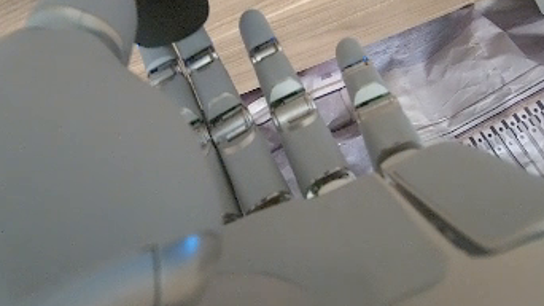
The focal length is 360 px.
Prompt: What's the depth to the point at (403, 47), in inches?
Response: 19.9 inches from the camera.

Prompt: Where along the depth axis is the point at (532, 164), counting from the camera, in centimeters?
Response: Close to 43.1 centimeters.

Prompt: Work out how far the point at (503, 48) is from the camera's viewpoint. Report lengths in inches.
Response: About 17.4 inches from the camera.

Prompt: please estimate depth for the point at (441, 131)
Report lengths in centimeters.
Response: 47.4 centimeters or so.

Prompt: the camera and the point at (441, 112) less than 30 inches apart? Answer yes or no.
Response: yes

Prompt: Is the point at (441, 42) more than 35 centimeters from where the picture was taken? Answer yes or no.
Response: yes

